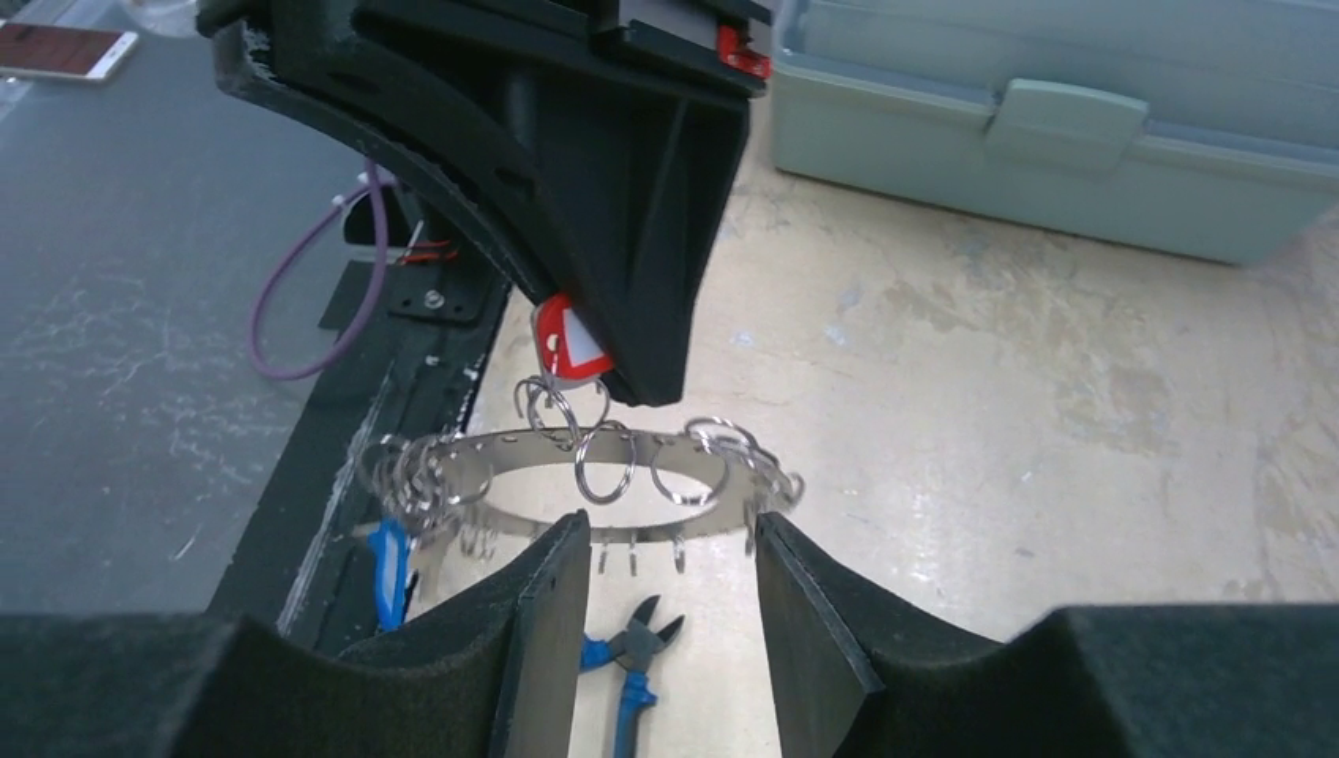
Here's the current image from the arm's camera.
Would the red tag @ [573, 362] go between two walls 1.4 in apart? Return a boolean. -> true
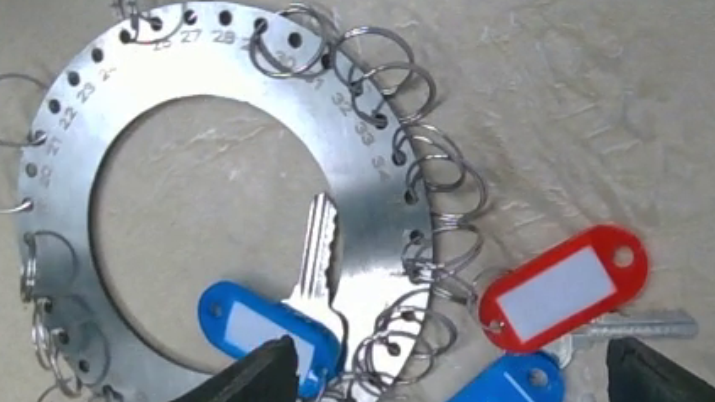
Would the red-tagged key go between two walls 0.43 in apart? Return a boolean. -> false
